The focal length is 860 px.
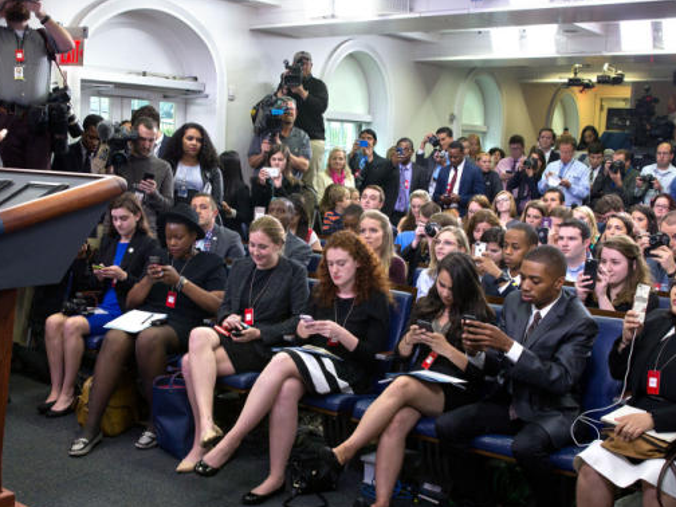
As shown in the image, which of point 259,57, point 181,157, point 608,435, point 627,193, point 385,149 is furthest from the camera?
point 385,149

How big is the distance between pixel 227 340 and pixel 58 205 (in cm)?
200

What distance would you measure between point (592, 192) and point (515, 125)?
8249mm

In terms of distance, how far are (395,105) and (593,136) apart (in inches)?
118

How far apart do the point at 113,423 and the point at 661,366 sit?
2592 mm

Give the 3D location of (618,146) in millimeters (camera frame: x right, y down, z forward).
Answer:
(4099, -1559, 13108)

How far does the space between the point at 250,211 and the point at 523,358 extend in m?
4.76

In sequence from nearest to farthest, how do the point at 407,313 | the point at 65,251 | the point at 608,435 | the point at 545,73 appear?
the point at 65,251 → the point at 608,435 → the point at 407,313 → the point at 545,73

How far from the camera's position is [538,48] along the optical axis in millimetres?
12224

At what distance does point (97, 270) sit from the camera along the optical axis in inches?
185

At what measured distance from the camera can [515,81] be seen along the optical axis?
54.2 ft

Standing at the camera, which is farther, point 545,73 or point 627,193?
point 545,73

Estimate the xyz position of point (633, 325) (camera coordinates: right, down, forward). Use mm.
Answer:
(1063, 262, 3214)

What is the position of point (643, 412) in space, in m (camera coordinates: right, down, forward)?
(1.02, 0.54, 2.98)

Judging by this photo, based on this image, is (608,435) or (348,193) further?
(348,193)

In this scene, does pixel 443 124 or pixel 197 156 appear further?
pixel 443 124

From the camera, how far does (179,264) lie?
4693mm

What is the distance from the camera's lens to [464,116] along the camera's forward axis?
15.1 metres

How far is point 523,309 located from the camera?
11.8 ft

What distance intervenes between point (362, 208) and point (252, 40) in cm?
442

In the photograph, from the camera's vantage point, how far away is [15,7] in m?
6.10

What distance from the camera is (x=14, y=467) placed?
373cm

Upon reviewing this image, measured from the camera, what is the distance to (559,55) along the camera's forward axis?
12.2 m
